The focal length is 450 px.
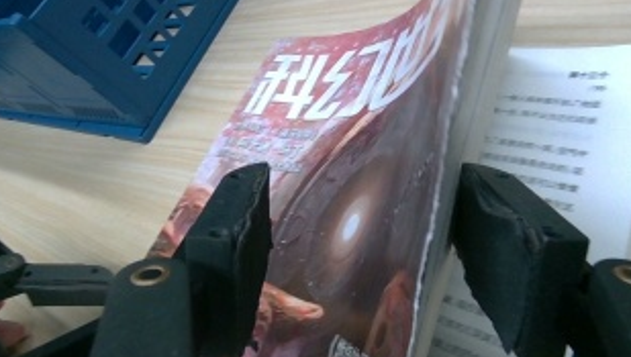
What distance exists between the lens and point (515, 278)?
73mm

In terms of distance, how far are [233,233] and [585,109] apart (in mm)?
144

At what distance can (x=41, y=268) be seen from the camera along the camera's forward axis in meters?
0.204

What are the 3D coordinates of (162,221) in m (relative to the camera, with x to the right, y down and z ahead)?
(-0.080, 0.022, 0.235)

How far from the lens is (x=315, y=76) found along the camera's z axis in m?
0.235

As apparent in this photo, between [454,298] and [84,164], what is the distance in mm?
257

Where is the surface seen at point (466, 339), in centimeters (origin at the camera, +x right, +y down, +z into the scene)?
(4.7, 5.1, 13.9)

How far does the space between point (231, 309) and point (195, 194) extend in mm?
163

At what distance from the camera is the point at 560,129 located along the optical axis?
0.158 meters

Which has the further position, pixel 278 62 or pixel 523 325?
pixel 278 62

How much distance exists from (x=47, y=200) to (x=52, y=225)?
2.6cm

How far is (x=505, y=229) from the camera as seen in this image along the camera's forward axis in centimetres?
7.6

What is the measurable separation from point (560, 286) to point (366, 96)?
15.1 cm

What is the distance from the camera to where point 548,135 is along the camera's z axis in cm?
16.0

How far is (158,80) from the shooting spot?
27.8 centimetres

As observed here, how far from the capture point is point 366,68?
0.220 meters

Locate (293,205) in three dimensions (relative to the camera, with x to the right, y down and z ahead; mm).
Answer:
(-10, 12, 196)

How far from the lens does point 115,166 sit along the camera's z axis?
0.923 ft

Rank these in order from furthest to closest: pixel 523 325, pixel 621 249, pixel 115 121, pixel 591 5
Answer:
1. pixel 115 121
2. pixel 591 5
3. pixel 621 249
4. pixel 523 325

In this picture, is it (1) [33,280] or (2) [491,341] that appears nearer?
(2) [491,341]

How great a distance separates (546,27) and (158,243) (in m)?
0.204

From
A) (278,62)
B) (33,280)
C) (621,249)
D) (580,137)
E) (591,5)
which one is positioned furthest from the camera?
(278,62)

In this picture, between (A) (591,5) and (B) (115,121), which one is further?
(B) (115,121)
